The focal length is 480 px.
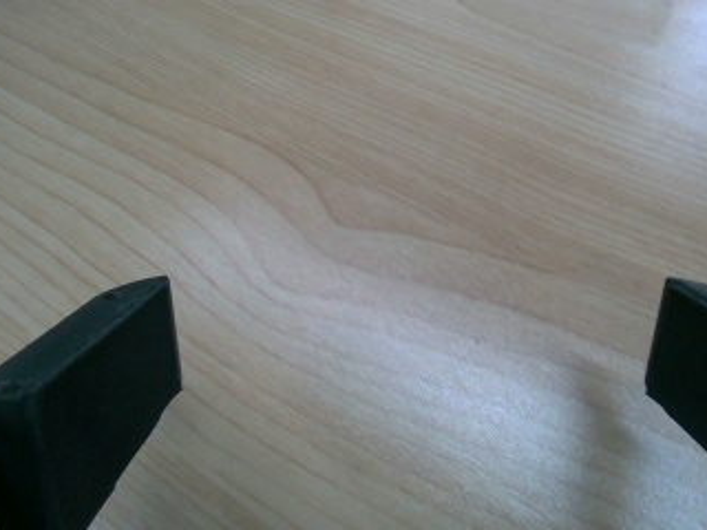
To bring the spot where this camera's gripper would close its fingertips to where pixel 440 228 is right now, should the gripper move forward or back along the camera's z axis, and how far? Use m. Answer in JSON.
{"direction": "forward", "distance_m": 0.024}

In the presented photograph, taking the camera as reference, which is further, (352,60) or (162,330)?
(352,60)

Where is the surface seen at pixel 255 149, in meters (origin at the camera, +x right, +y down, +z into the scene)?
(-0.032, -0.038, 0.158)

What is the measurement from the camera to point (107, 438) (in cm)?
6.7

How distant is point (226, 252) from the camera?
140mm

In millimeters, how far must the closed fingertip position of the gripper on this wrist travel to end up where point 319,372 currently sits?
30

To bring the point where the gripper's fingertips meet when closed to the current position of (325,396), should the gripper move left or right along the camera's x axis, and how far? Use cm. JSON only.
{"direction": "left", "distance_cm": 1.9}

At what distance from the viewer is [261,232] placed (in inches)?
5.60

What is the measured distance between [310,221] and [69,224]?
77 millimetres

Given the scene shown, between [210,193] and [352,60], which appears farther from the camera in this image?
[352,60]

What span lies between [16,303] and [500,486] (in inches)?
5.50

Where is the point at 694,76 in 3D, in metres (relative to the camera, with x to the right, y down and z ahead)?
(0.110, -0.061, 0.150)

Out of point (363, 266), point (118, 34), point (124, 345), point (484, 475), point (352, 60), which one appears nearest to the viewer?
point (124, 345)

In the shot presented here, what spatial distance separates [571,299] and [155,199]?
12.6 cm

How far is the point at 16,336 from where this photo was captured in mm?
136

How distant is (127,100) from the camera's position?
0.176 m

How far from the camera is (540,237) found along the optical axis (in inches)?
5.16

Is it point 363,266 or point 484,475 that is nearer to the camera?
point 484,475

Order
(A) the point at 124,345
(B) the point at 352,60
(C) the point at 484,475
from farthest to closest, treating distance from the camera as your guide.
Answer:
1. (B) the point at 352,60
2. (C) the point at 484,475
3. (A) the point at 124,345

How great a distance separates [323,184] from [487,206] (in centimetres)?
4.9

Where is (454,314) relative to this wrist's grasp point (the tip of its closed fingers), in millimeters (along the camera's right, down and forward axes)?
(14, 6, 12)

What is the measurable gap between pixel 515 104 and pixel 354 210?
6.5 cm

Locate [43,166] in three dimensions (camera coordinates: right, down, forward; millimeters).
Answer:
(-105, -33, 165)

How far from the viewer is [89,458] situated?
0.063 meters

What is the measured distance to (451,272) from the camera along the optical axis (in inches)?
5.08

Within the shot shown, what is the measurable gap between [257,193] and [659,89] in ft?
0.433

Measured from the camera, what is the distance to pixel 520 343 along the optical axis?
118 millimetres
